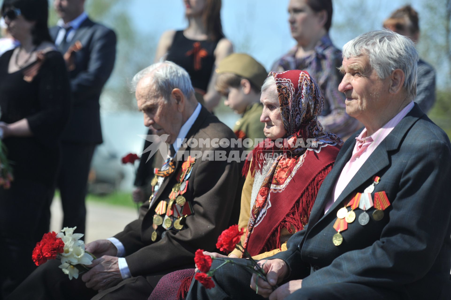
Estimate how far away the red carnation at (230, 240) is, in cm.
438.7
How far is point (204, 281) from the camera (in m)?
4.47
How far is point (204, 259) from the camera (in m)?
4.46
